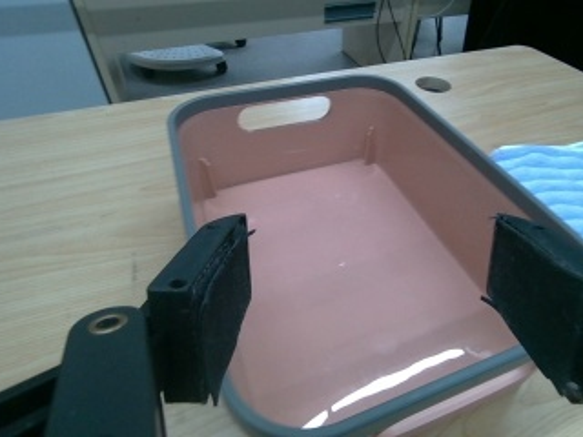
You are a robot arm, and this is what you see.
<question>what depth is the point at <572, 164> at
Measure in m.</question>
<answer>The depth is 0.364 m.</answer>
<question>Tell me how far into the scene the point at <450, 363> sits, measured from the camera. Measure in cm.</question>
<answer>24.0 cm.</answer>
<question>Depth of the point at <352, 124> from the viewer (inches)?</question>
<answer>14.5 in from the camera.</answer>
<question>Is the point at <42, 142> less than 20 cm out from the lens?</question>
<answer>No</answer>
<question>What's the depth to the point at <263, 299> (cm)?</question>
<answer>The point at <263, 299> sits about 28.1 cm away.</answer>
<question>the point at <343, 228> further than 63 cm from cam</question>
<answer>No</answer>
